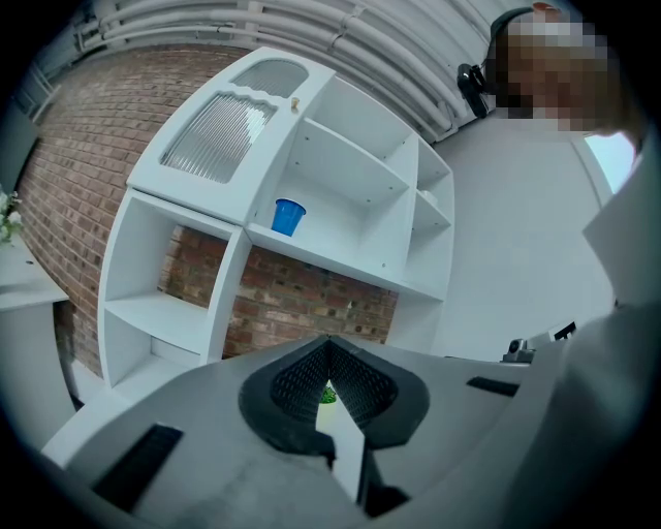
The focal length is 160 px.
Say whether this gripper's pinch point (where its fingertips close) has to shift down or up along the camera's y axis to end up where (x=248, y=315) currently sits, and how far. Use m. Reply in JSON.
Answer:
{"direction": "down", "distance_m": 0.152}

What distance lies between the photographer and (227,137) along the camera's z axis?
0.808 feet

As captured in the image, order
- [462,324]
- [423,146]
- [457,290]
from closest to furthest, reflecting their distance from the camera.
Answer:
[423,146] < [462,324] < [457,290]

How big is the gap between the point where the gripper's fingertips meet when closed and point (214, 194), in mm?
304

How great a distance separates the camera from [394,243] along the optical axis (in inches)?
18.28

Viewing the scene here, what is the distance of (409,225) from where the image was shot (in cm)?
44.4

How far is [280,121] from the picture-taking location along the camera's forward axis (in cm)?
27.4

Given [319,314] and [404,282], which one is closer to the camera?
[404,282]

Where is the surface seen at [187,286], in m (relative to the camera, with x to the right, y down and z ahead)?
(-0.519, 0.091, 0.442)

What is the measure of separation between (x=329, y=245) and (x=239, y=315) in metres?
0.440

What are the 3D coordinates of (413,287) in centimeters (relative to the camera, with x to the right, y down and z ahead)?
(25.4, 8.0, 44.4)

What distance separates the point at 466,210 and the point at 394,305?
74.3 centimetres

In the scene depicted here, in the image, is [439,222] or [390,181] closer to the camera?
[390,181]

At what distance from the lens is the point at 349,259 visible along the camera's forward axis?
0.362m

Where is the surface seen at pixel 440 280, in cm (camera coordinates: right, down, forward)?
(44.1, 7.6, 55.1)

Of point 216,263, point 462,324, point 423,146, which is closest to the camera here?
point 216,263

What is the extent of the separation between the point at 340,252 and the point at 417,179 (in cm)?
62.5

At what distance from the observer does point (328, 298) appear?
0.671m

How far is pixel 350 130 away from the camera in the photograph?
0.588 m

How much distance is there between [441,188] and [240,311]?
106.8 cm

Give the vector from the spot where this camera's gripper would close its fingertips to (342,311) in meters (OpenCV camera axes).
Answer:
(0.044, 0.177, 0.589)

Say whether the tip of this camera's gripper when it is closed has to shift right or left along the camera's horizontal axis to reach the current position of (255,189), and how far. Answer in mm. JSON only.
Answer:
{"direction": "left", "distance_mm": 149}

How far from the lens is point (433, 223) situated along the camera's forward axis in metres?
0.604

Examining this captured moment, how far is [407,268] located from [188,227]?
3.096ft

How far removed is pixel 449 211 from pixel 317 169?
0.605m

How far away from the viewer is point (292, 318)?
1.983 feet

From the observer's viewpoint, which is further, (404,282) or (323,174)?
(323,174)
